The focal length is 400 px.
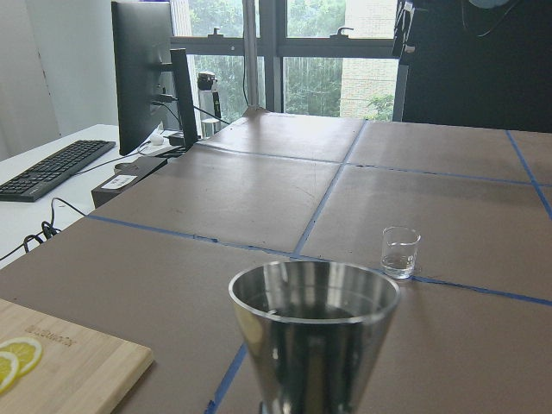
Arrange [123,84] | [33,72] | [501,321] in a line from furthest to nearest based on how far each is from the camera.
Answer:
[33,72] > [123,84] > [501,321]

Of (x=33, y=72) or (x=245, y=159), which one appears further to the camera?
(x=33, y=72)

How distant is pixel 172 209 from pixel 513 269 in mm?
573

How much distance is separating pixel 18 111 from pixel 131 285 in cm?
208.4

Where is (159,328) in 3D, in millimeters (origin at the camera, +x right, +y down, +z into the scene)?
(-141, 143, 482)

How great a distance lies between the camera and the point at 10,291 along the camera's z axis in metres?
0.545

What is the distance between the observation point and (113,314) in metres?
0.504

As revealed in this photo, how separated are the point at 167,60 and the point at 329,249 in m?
0.827

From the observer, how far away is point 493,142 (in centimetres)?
106.6

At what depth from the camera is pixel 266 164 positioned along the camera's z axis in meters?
0.951

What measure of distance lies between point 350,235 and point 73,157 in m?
0.978

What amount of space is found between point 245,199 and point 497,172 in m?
0.560

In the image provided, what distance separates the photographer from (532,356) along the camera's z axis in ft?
1.429

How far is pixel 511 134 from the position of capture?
1.125 metres

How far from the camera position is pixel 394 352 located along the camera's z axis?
1.458 ft

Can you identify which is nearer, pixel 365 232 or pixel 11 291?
pixel 11 291

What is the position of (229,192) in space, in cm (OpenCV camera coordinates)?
(-9.5, -3.4, 81.4)

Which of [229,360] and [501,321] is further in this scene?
[501,321]

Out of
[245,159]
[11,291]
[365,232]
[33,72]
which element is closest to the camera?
[11,291]

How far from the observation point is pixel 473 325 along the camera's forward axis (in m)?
0.479

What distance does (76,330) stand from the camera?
454mm

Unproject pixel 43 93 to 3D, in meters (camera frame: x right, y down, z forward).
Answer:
(-1.201, -0.597, 2.062)

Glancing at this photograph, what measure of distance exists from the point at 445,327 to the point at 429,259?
144 mm
